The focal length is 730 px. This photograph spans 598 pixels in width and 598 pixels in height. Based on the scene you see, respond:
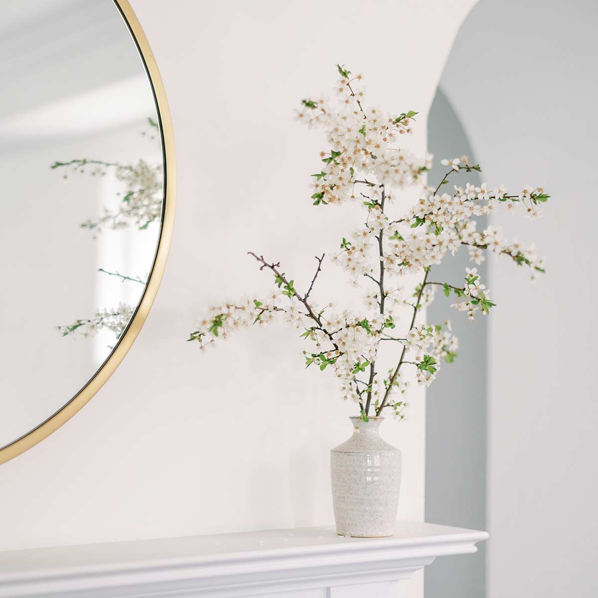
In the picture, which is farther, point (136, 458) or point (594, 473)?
point (594, 473)

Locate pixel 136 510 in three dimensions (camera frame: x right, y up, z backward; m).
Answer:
(-0.25, -0.32, -1.12)

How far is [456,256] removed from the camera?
2293 millimetres

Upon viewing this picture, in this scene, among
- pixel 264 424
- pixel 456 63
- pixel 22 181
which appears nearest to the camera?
pixel 22 181

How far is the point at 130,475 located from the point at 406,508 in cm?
52

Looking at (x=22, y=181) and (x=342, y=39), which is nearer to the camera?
(x=22, y=181)

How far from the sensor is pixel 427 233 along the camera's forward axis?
1.10 m

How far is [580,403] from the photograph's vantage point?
2.19 metres

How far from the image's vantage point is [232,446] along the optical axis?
1200 mm

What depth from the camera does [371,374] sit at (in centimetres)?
113

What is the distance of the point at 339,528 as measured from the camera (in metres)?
1.13

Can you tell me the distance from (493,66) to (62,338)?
1578mm

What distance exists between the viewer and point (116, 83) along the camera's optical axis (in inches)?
43.3

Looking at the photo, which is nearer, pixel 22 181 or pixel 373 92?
pixel 22 181

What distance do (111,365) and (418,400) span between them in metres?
0.59

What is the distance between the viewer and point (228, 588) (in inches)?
41.4

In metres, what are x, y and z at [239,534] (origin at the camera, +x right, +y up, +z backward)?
(-0.09, -0.38, -1.17)

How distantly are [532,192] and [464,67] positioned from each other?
45.2 inches

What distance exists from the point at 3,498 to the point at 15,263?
1.09 ft

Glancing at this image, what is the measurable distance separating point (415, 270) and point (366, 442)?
27cm

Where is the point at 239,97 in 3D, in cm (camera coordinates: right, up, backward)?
(-10, 34, -125)

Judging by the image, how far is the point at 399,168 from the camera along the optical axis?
3.44ft

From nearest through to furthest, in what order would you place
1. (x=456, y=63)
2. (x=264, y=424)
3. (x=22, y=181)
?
(x=22, y=181) < (x=264, y=424) < (x=456, y=63)
